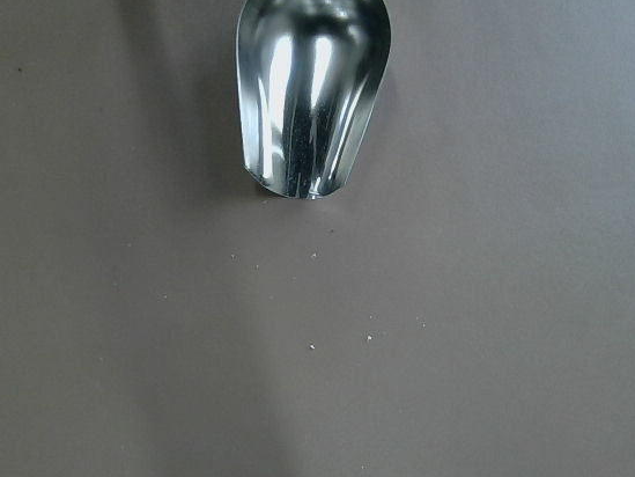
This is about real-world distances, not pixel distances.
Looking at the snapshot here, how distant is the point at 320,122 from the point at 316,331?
0.141 metres

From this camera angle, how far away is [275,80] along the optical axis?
0.345 metres

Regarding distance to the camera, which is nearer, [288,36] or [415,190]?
[288,36]

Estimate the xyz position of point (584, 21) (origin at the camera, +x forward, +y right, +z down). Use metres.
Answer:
(0.366, 0.183, -0.149)

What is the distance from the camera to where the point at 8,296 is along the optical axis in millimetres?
373

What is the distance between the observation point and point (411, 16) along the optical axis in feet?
1.215

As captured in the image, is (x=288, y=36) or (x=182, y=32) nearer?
(x=288, y=36)

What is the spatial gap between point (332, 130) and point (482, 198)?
113 mm

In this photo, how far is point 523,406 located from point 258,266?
20.3cm

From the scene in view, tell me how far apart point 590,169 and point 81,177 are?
1.152 feet

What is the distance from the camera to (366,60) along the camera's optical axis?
343 millimetres

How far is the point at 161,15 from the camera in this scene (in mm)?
375

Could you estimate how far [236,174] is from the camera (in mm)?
371

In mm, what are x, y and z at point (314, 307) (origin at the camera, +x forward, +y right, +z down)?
(367, -2, 47)

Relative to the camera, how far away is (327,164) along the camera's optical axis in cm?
35.3

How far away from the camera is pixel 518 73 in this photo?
36.6 cm

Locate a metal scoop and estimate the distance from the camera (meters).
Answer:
(314, 87), 0.346 meters
